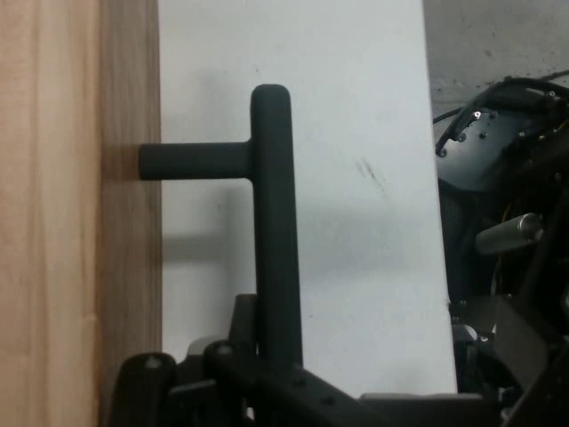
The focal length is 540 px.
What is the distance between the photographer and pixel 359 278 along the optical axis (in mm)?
270

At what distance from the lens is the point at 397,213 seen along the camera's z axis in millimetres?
277

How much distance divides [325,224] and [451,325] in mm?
80

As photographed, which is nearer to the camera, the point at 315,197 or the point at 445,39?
the point at 315,197

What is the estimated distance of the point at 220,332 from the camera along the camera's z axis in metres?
0.261

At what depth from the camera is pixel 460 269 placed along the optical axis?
2.458 feet

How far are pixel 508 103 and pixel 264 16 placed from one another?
1.934 feet

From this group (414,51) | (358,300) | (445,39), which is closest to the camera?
(358,300)

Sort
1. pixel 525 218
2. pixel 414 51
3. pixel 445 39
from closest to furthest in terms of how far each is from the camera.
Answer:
pixel 414 51
pixel 525 218
pixel 445 39

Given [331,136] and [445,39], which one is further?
[445,39]

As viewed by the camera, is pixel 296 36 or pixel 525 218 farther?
pixel 525 218

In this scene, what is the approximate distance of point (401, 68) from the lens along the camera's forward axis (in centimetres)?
29.0

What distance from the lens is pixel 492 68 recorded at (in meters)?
1.004

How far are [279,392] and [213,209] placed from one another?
17.2 centimetres

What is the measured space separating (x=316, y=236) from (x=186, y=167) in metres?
0.114

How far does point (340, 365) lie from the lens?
26.3 cm

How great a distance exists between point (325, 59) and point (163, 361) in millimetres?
209

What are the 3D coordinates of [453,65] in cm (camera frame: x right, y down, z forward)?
(31.0, -27.2, 99.7)

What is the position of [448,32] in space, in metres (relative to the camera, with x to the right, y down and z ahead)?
(0.304, -0.336, 1.009)

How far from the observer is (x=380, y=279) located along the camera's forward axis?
271 mm

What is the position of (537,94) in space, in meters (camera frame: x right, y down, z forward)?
(0.362, -0.170, 0.778)

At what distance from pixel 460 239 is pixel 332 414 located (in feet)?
2.299

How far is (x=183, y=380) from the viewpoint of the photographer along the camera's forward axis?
127mm
